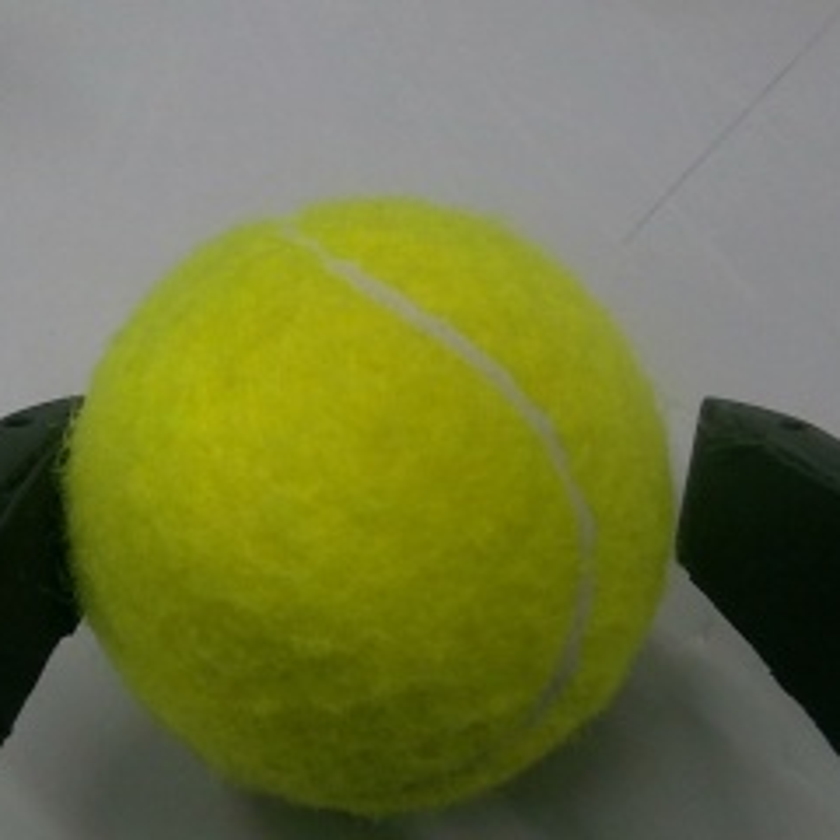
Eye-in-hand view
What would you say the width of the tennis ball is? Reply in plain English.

Maybe 5.5 centimeters.

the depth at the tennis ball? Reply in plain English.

Estimated at 5.7 centimeters.

